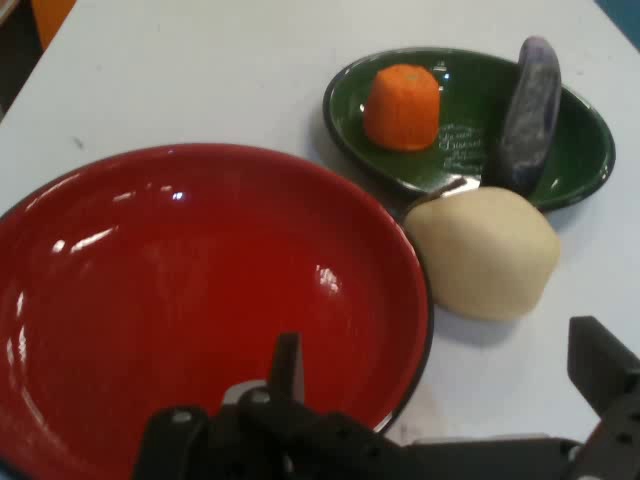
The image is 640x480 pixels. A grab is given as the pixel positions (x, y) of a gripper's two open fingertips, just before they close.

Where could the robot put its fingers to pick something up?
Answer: [[351, 106], [451, 125]]

